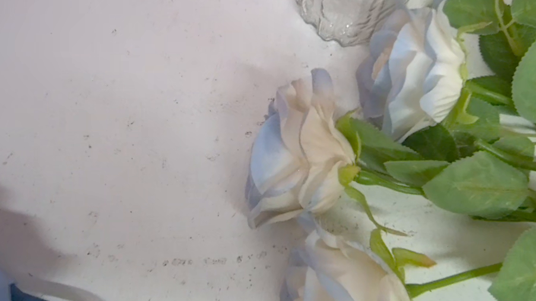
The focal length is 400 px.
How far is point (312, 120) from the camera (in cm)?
18.7
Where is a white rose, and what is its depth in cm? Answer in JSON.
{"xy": [302, 151], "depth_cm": 18.2}
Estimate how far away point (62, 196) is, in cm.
22.4
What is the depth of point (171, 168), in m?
0.233
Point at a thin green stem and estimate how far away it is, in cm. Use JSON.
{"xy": [425, 287], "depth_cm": 21.8}
